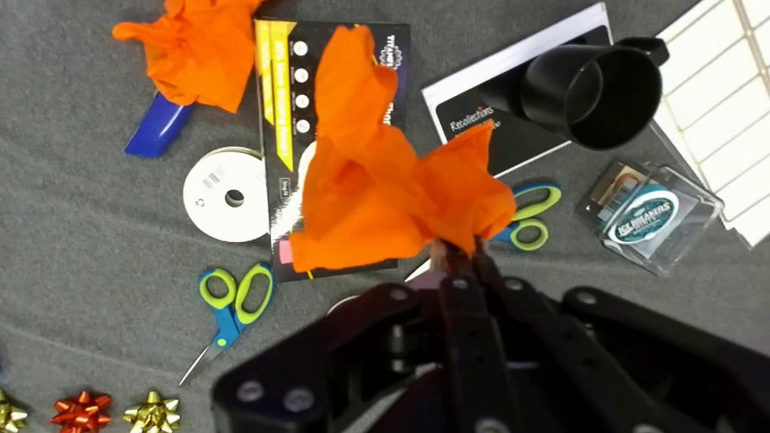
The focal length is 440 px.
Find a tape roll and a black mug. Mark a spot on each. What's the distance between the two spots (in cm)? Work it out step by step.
Tape roll: at (225, 187), depth: about 45.2 cm
Black mug: at (592, 86), depth: about 42.5 cm
Offset across the image: about 37.5 cm
Depth offset = 45.2 - 42.5 = 2.7 cm
Straight-line distance = sqrt(offset across the image^2 + depth offset^2) = sqrt(37.5^2 + 2.7^2) = 37.6 cm
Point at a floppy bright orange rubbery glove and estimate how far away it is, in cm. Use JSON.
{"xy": [391, 212], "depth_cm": 16.1}
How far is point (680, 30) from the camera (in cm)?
46.1
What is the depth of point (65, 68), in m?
0.412
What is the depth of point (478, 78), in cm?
44.8
